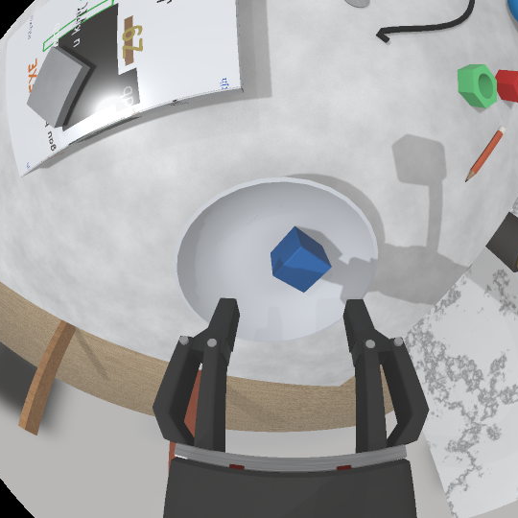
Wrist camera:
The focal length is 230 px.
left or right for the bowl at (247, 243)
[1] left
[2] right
1
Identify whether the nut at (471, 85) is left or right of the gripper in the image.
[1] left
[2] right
2
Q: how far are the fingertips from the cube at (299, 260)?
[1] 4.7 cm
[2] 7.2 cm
1
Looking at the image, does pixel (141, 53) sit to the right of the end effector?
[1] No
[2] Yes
1
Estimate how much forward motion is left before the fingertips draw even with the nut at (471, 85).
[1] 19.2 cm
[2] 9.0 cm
2
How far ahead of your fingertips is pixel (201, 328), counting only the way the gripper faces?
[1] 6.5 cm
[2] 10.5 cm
1
